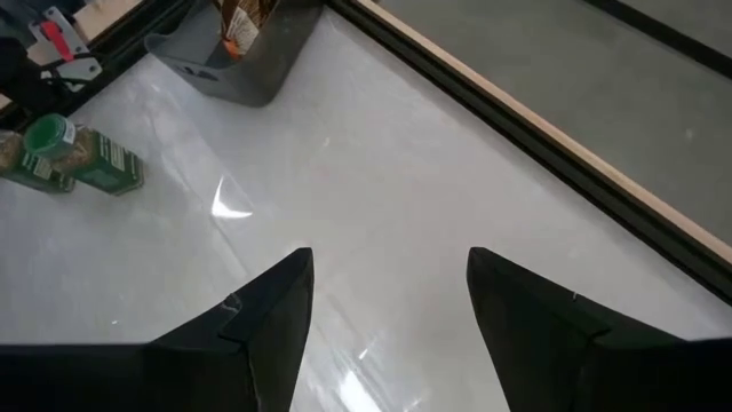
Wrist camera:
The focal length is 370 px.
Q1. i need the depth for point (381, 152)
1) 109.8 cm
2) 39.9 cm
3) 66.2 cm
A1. 2

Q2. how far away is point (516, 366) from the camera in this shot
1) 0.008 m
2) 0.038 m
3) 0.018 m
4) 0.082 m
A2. 4

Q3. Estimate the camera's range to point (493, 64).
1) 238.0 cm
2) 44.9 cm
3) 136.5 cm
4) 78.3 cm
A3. 3

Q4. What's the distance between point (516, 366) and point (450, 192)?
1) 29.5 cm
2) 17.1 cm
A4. 1

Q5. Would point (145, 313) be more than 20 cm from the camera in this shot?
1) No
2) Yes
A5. 2

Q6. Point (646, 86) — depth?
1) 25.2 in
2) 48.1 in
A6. 2

